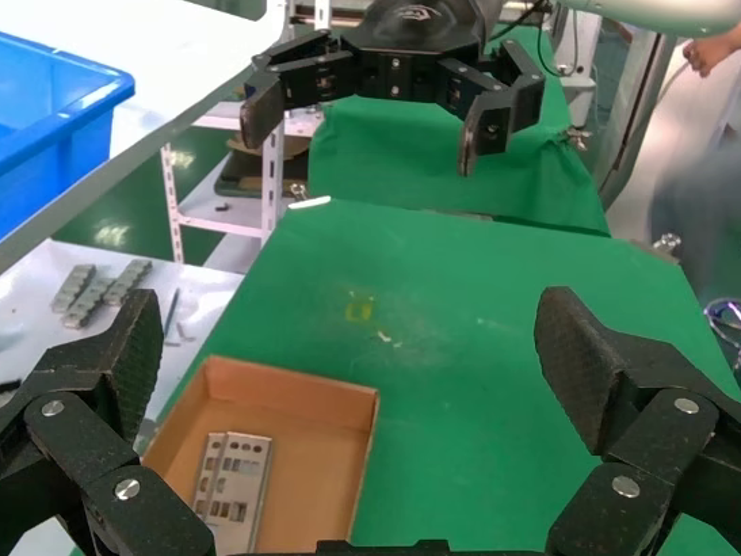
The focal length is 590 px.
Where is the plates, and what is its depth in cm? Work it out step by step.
Pixel: (229, 486)
Edge pixels: (196, 487), (261, 499)
Size in pixels = √((261 - 196)² + (499 - 487)²) = 66 px
Physical size ≈ 6.1 cm
Depth = focal length × physical size / size in pixels = 590 × 6.1 / 66 = 54.5 cm
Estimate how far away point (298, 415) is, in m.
0.604
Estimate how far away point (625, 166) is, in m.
1.785
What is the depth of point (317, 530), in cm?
50.1
